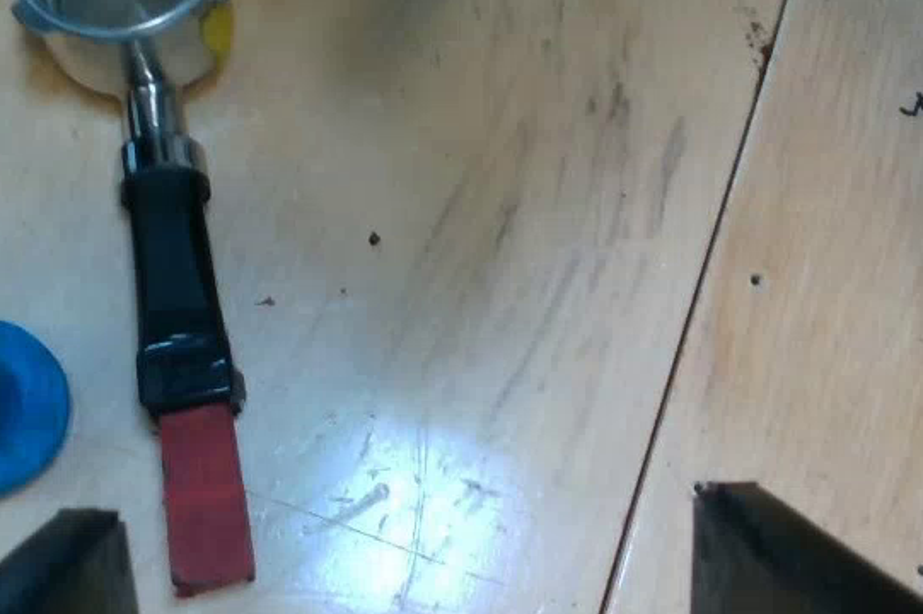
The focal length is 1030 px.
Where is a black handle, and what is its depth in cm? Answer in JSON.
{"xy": [185, 360], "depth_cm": 27.9}
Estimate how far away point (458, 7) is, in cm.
34.6
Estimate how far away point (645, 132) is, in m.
0.34
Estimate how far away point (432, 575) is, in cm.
29.7
